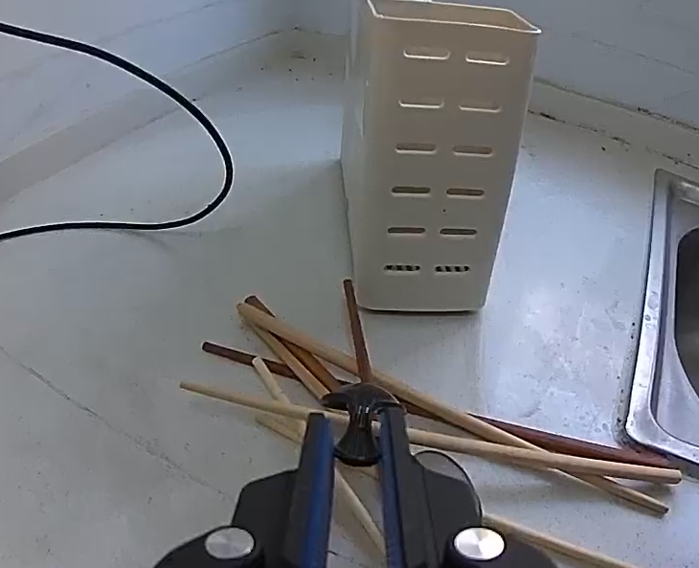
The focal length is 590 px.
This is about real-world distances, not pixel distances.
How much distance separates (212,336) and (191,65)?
0.39 metres

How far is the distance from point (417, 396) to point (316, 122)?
1.171ft

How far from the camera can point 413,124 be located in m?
0.27

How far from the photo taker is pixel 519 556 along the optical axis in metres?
0.07

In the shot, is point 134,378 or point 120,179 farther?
point 120,179

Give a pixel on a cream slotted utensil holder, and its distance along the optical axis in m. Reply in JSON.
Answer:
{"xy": [435, 147], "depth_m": 0.275}

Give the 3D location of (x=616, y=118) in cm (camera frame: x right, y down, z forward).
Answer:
(29.9, -18.7, 59.6)

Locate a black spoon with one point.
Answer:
(363, 398)

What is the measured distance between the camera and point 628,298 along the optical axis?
0.37 meters

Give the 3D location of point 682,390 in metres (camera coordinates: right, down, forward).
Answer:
(0.203, 0.065, 0.314)

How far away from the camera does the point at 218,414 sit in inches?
10.89

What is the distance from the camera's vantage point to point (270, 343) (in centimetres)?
31.0

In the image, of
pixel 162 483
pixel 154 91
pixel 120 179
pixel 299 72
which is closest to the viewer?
pixel 162 483

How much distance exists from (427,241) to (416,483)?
0.22 meters

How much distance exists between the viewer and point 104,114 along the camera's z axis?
496 mm

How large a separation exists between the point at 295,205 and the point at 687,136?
450mm

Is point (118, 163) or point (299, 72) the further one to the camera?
point (299, 72)

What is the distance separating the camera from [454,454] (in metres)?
0.27

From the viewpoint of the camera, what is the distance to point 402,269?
1.047ft
